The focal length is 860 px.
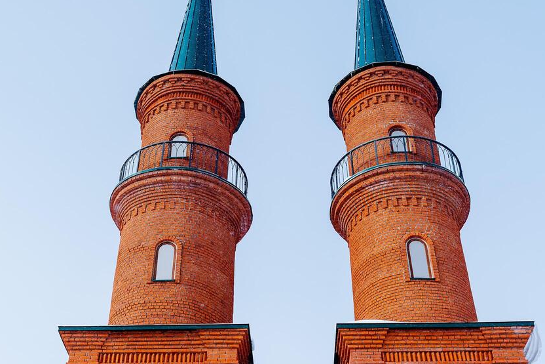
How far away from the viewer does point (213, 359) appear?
14.9m

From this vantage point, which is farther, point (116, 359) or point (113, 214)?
point (113, 214)

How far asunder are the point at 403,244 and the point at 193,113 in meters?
5.95

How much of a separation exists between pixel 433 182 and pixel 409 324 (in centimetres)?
363

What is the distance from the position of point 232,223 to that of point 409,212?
3.78 metres

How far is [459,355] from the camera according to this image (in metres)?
15.1

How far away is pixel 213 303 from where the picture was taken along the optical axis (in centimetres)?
1677

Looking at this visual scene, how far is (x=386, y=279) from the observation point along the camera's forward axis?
1658 centimetres

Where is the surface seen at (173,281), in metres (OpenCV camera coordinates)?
(-1.90, 1.91, 16.58)

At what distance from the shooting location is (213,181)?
18030 millimetres

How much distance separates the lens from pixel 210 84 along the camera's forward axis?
20210 mm

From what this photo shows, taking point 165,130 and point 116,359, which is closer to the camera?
point 116,359

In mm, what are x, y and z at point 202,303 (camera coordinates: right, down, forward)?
(-1342, 2339, 16530)

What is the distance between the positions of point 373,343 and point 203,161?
577cm

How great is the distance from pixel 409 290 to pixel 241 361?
3.41 m

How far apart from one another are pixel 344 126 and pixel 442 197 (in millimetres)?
3494

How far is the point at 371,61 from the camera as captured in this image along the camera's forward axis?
2094cm

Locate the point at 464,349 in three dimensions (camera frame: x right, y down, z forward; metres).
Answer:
(3.33, 2.90, 15.13)

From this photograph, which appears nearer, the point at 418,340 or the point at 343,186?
the point at 418,340

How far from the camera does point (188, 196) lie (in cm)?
1778

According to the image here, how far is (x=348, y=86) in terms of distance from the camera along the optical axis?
2018 cm
